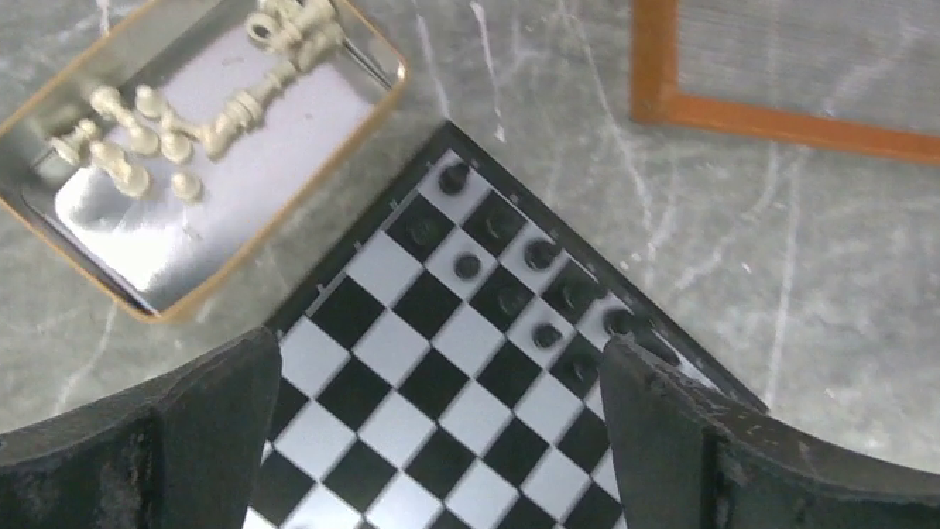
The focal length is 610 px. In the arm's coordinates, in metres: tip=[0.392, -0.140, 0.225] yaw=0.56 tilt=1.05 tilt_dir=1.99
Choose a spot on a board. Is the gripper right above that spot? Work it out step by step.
Board: pixel (436, 494)
Spot straight below the gripper: (371, 351)
Error right in the picture ≈ 0.039 m
Error up in the picture ≈ -0.079 m
Picture right, in the arm's axes = (cos(yaw), sin(yaw)) = (cos(0.56), sin(0.56)) = (0.847, 0.531)
Picture up, in the arm's axes = (-sin(yaw), cos(yaw)) = (-0.531, 0.847)
Move = error right × picture right + error up × picture up = 0.039 × (0.847, 0.531) + (-0.079) × (-0.531, 0.847) = (0.075, -0.046) m
Target = tip + move = (0.392, -0.140) + (0.075, -0.046) = (0.467, -0.186) m
Length of the move = √(0.075² + (-0.046)²) = 0.088 m
Lined up (within 0.02 m)? 0.088 ≥ 0.02, so no
